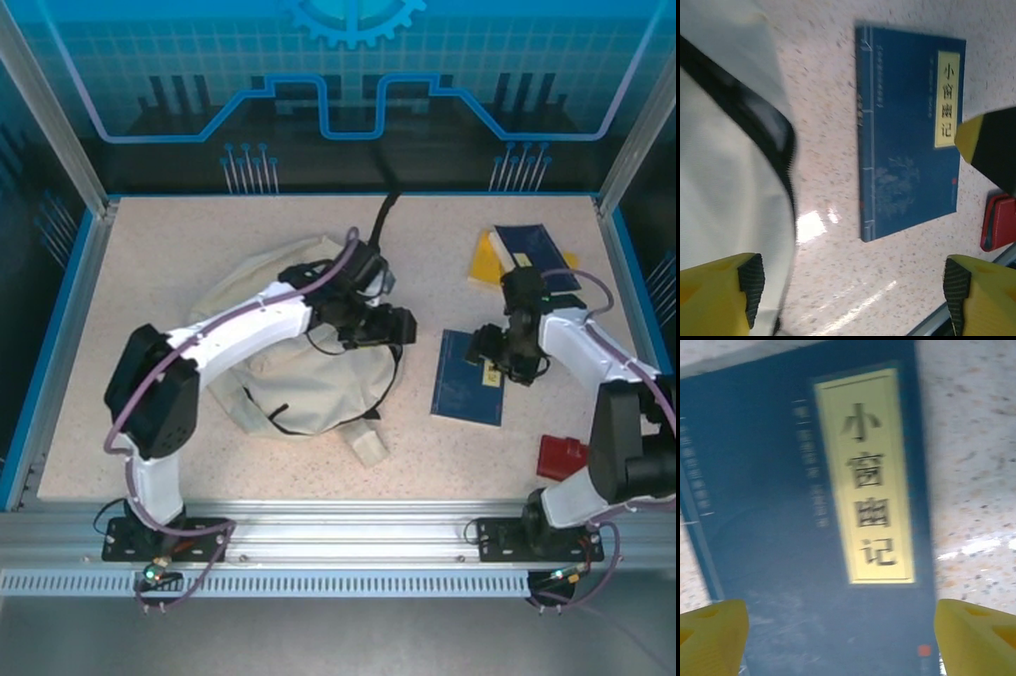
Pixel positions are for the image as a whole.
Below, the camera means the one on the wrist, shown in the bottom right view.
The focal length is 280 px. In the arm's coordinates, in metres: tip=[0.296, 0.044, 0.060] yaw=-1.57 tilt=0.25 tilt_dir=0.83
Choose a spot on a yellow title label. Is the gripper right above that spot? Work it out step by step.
Yellow title label: pixel (869, 490)
Spot straight below the gripper: (855, 560)
Gap right in the picture ≈ 0.006 m
Gap up in the picture ≈ 0.034 m
Picture right, in the arm's axes = (cos(yaw), sin(yaw)) = (cos(-1.57), sin(-1.57)) = (0.001, -1.000)
Picture up, in the arm's axes = (-sin(yaw), cos(yaw)) = (1.000, 0.001)
Move = gap right × picture right + gap up × picture up = 0.006 × (0.001, -1.000) + 0.034 × (1.000, 0.001) = (0.034, -0.006) m
Target = tip + move = (0.296, 0.044) + (0.034, -0.006) = (0.330, 0.038) m
Length of the move = √(0.034² + (-0.006)²) = 0.035 m
Lined up (within 0.02 m)? 0.035 ≥ 0.02, so no
